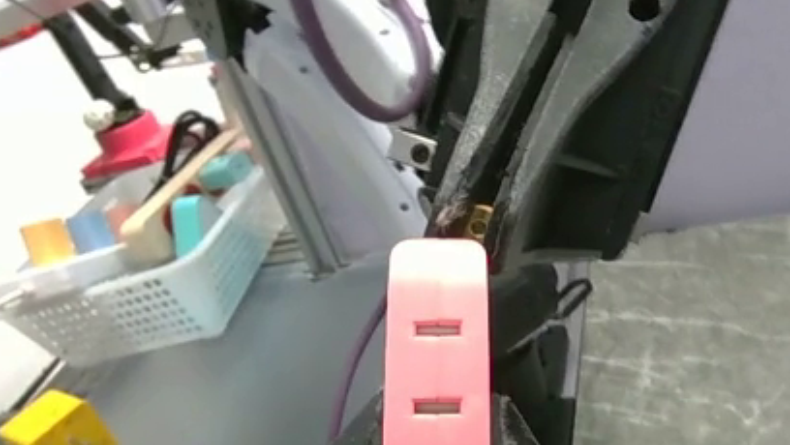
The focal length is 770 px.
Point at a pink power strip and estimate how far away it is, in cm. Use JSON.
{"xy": [436, 393], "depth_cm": 12.5}
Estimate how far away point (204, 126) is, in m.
0.985
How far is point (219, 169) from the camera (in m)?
0.875
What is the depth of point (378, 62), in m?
0.372
